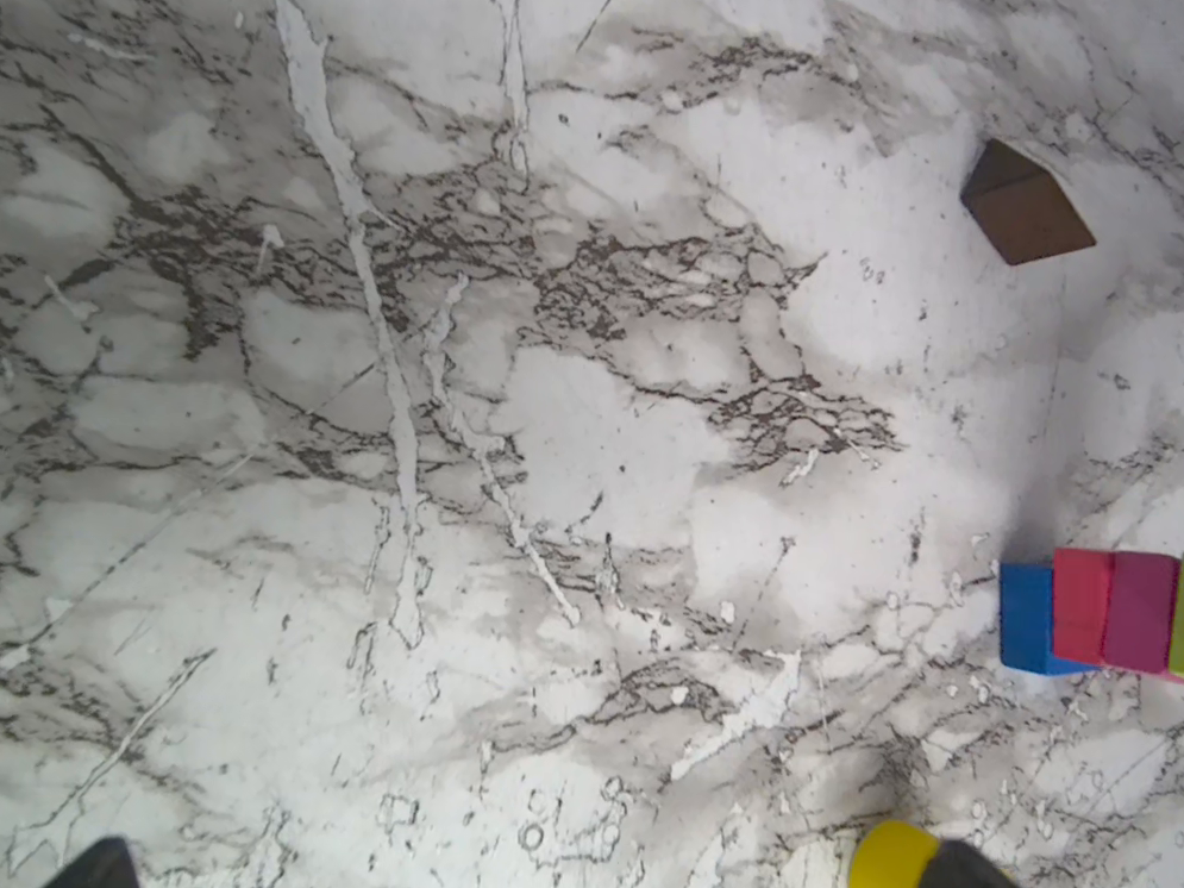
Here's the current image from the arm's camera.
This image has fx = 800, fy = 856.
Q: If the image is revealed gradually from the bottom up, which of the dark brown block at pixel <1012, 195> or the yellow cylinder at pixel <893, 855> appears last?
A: the dark brown block
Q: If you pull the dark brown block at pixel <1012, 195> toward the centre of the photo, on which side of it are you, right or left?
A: left
